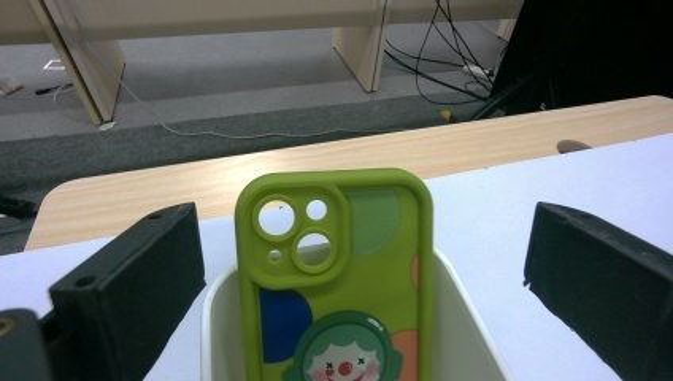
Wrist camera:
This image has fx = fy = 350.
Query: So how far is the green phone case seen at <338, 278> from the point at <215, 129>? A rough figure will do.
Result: Around 56 inches
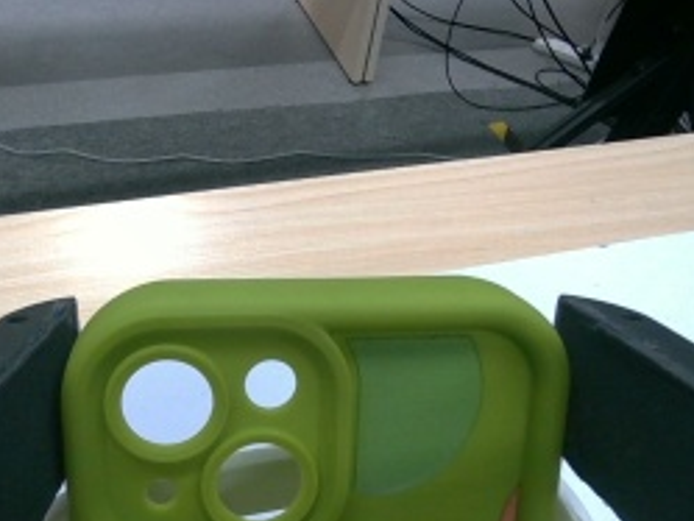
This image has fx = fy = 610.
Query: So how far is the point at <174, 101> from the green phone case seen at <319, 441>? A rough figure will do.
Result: Around 61 inches
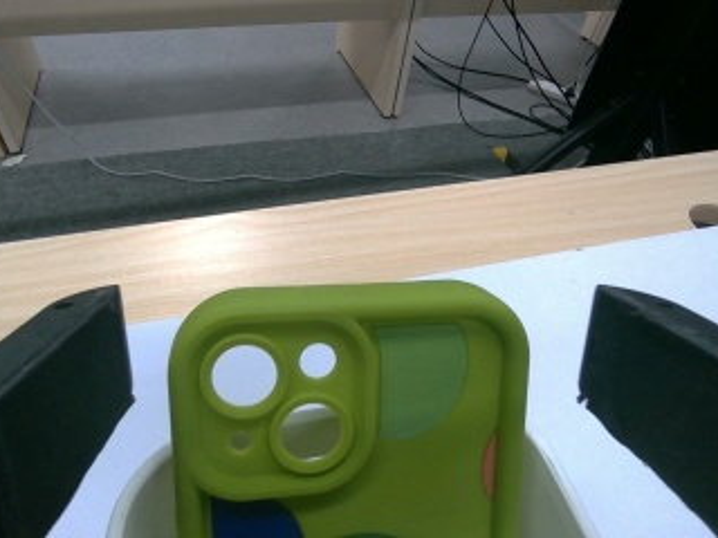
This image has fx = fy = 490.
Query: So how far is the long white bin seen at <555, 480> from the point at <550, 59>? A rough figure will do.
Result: Around 88 inches
